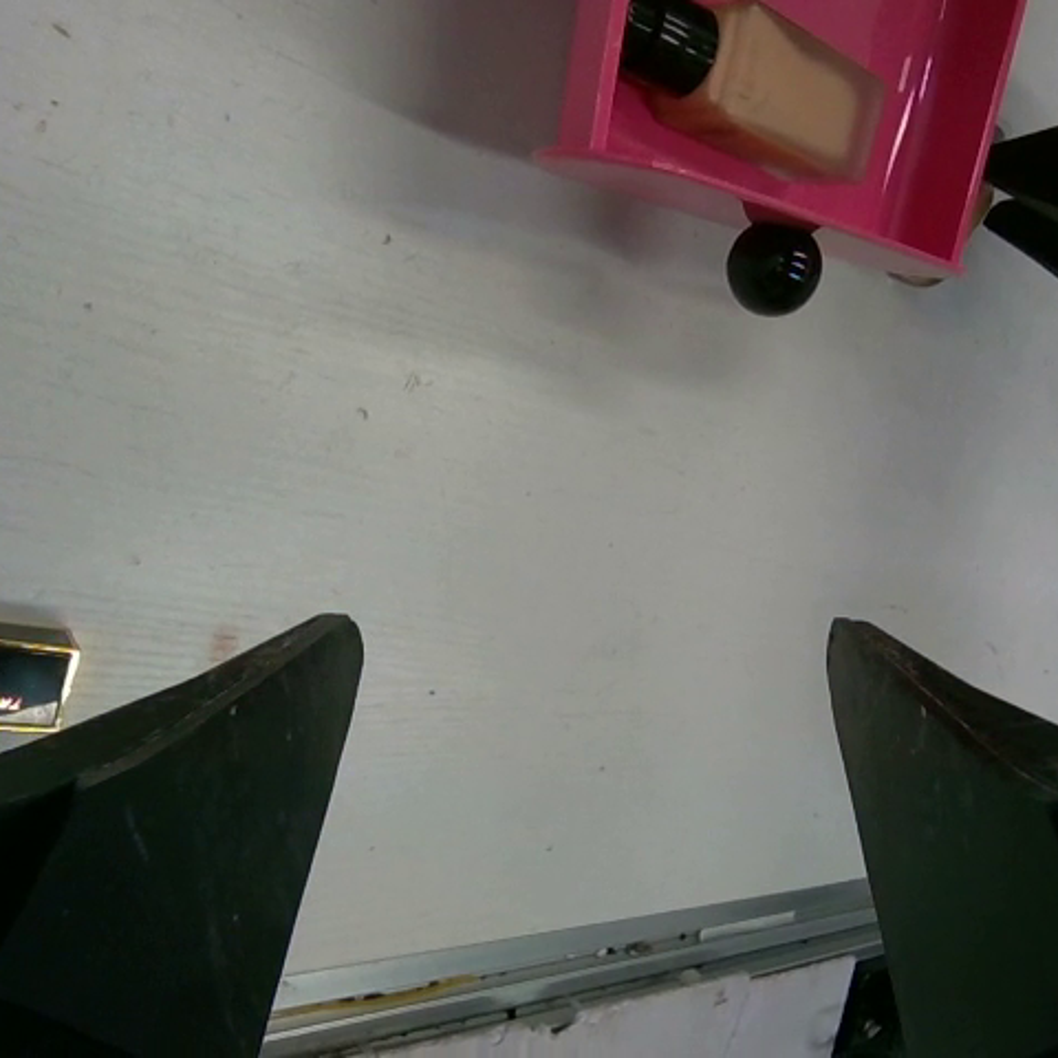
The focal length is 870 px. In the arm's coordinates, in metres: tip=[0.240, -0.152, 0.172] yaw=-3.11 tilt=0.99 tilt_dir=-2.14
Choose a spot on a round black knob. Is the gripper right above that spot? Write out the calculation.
Round black knob: pixel (776, 263)
Where the gripper would land: (278, 545)
Gap right in the picture ≈ 0.126 m
Gap up in the picture ≈ 0.087 m
Picture right, in the arm's axes = (cos(yaw), sin(yaw)) = (cos(-3.11), sin(-3.11)) = (-1.000, -0.032)
Picture up, in the arm's axes = (-sin(yaw), cos(yaw)) = (0.032, -1.000)
Move = gap right × picture right + gap up × picture up = 0.126 × (-1.000, -0.032) + 0.087 × (0.032, -1.000) = (-0.123, -0.091) m
New position = tip + move = (0.240, -0.152) + (-0.123, -0.091) = (0.117, -0.243) m
Length of the move = √((-0.123)² + (-0.091)²) = 0.153 m
Lined up (within 0.02 m)? 0.153 ≥ 0.02, so no
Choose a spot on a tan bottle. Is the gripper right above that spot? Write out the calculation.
Tan bottle: pixel (737, 78)
Where the gripper would land: (278, 545)
Gap right in the picture ≈ 0.094 m
Gap up in the picture ≈ 0.131 m
Picture right, in the arm's axes = (cos(yaw), sin(yaw)) = (cos(-3.11), sin(-3.11)) = (-1.000, -0.032)
Picture up, in the arm's axes = (-sin(yaw), cos(yaw)) = (0.032, -1.000)
Move = gap right × picture right + gap up × picture up = 0.094 × (-1.000, -0.032) + 0.131 × (0.032, -1.000) = (-0.090, -0.134) m
New position = tip + move = (0.240, -0.152) + (-0.090, -0.134) = (0.150, -0.286) m
Length of the move = √((-0.090)² + (-0.134)²) = 0.161 m
Lined up (within 0.02 m)? 0.161 ≥ 0.02, so no
